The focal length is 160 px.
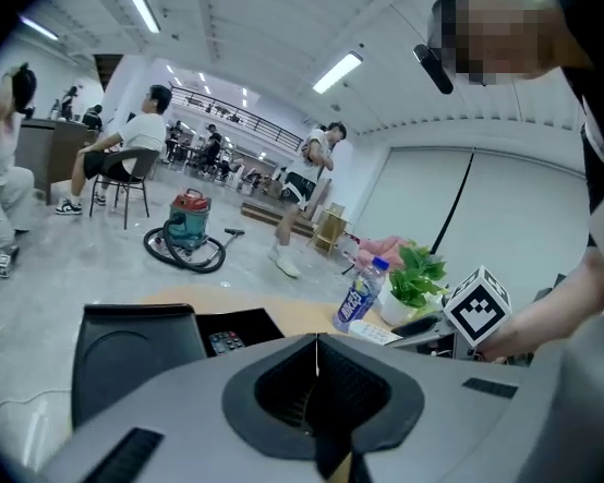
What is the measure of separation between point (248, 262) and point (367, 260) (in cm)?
141.1

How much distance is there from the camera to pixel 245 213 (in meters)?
3.241

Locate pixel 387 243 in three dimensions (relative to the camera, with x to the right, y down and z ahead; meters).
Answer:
(1.271, 0.020, 2.271)

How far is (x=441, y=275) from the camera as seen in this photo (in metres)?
0.474

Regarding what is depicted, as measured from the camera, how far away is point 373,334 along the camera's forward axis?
250mm

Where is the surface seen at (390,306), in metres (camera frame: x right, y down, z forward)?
(0.307, 0.225, 0.498)

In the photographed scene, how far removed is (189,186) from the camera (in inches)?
123.82

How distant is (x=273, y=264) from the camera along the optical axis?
1.698 metres

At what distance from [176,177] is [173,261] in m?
3.094

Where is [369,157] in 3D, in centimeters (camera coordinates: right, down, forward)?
(146.0, -189.9, 332.2)

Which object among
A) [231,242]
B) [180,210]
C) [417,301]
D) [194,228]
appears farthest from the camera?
[231,242]

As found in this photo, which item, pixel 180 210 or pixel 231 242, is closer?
pixel 180 210

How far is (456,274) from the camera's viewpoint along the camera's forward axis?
5.110ft

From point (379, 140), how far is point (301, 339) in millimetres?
4066

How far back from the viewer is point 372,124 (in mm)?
3031

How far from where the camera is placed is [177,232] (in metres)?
1.144

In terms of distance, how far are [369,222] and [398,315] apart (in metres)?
2.886

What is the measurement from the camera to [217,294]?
33.7 cm

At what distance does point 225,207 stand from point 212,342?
3314mm

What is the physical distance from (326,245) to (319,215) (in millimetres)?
1511

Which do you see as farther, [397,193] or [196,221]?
[397,193]

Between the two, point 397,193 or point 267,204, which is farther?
point 267,204

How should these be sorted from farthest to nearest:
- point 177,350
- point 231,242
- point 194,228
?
point 231,242
point 194,228
point 177,350
